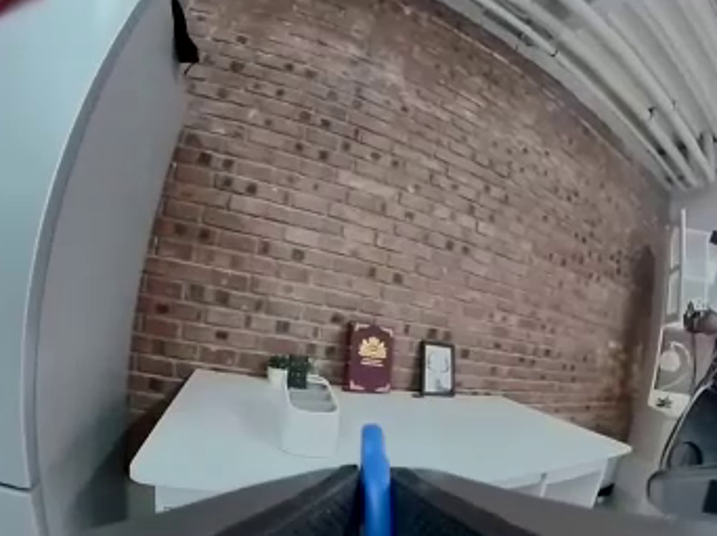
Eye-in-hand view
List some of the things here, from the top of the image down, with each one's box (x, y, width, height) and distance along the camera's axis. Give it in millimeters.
1. dark red book: [346, 322, 48, 70]; 1048 mm
2. black picture frame: [419, 339, 38, 59]; 1170 mm
3. small potted plant: [266, 354, 23, 35]; 927 mm
4. white container: [281, 375, 59, 84]; 516 mm

